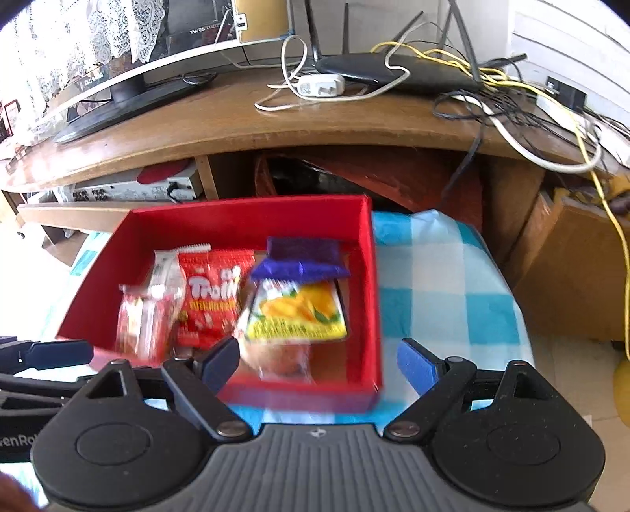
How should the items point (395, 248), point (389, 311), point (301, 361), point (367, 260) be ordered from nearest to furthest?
point (301, 361) → point (367, 260) → point (389, 311) → point (395, 248)

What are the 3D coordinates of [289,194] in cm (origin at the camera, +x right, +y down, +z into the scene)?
(-3.9, -10.7, 38.5)

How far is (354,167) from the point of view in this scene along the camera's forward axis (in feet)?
1.138

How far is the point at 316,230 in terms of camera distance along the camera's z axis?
305 millimetres

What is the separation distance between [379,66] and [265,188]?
23.7 centimetres

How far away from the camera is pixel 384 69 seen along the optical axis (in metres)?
0.314

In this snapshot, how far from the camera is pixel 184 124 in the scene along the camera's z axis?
12.10 inches

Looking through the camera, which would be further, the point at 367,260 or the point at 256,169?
the point at 256,169

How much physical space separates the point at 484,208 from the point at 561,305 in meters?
0.198

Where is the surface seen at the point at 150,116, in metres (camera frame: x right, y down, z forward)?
(-0.281, -0.263, 0.380)

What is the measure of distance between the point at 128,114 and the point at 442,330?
0.595 metres

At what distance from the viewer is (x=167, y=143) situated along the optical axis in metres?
0.269

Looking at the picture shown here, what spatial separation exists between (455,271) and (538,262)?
0.118 metres

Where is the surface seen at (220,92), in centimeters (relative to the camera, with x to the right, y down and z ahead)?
(-16.4, -30.4, 40.4)

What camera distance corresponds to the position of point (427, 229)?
306 mm

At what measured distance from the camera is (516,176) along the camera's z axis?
0.323 metres

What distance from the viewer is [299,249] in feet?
0.880

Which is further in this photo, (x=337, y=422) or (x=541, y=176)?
(x=541, y=176)

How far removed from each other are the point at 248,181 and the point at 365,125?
0.201 metres

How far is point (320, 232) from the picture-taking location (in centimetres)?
30.8

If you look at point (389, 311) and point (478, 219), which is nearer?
point (389, 311)

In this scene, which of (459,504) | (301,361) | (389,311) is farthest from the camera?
(389,311)

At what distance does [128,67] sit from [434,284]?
25.43 inches
